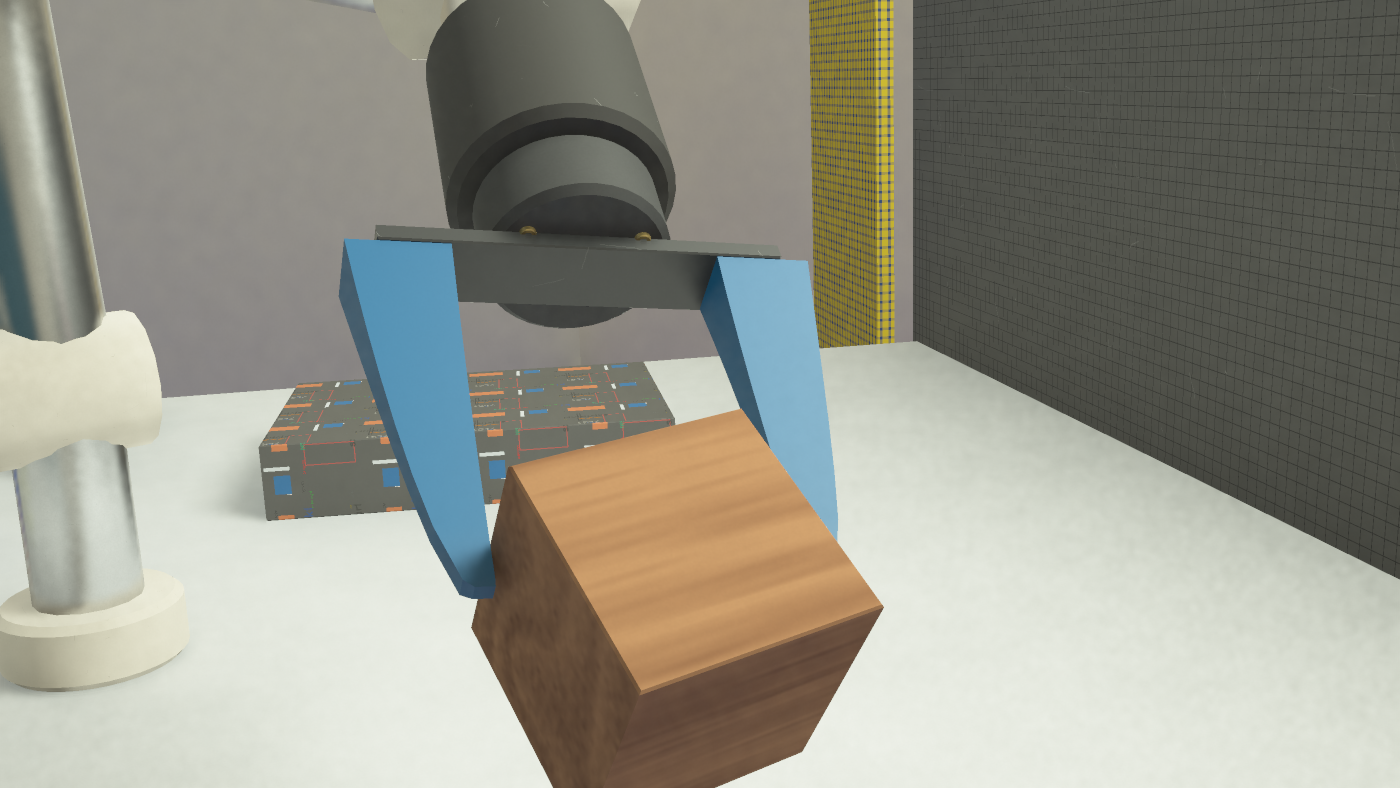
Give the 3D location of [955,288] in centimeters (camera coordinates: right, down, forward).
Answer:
(25.7, -10.6, 140.9)

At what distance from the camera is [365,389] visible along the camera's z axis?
44.41 inches

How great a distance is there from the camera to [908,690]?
67.4 cm

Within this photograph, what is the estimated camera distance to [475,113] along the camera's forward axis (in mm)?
415

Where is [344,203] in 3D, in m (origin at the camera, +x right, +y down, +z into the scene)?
(-1.279, -0.685, 5.037)

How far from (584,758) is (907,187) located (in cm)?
425.9

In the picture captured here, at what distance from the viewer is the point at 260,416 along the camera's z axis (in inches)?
50.63

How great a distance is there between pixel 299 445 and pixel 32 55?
1.142 ft

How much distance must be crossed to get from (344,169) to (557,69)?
481.6 cm

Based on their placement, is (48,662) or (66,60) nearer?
(48,662)

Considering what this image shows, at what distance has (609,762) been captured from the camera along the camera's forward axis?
0.294 meters

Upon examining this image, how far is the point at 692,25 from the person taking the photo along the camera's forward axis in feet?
16.502

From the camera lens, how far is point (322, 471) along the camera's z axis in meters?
0.971

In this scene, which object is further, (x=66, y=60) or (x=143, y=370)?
(x=66, y=60)

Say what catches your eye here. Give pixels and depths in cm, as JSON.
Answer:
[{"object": "cube", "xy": [668, 608], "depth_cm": 29.1}]

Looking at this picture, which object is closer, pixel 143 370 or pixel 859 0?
pixel 143 370

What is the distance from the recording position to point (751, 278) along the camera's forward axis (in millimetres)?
411

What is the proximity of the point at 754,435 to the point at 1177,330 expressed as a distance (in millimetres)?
749
